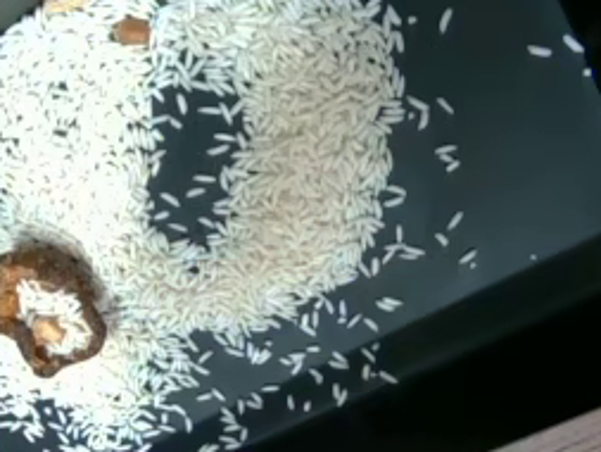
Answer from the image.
estimated 3D distance, the surface at (176, 250) to the surface at (523, 222): 10.9 cm
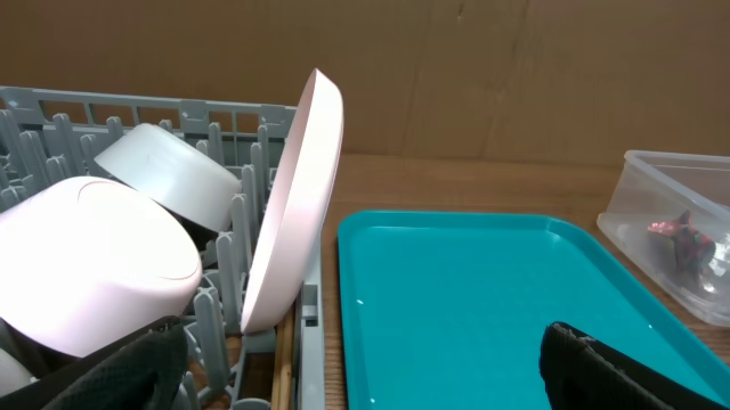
estimated 3D distance, the surface at (29, 170) to the surface at (526, 228): 55.9 cm
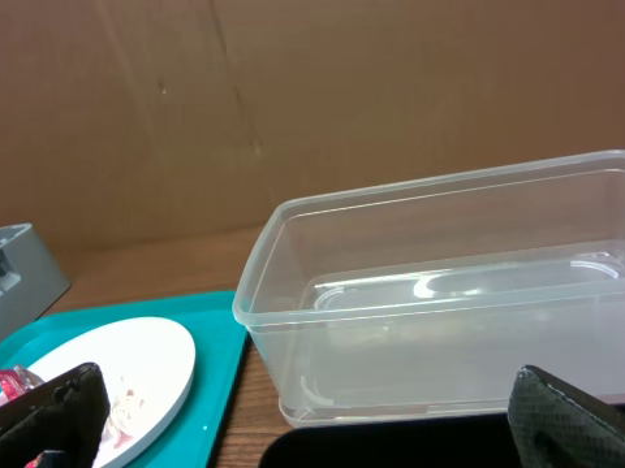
estimated 3D distance, the surface at (578, 377) to the surface at (162, 388): 31.3 cm
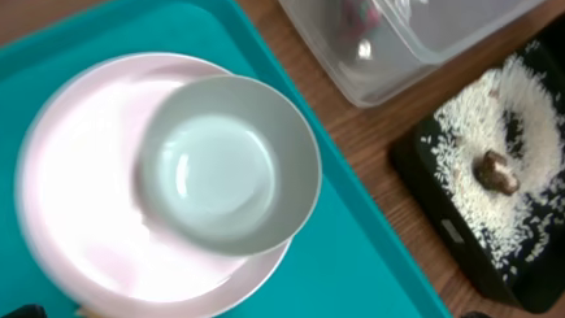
estimated 3D distance, the surface at (407, 105) to the surface at (357, 207): 11.7 cm
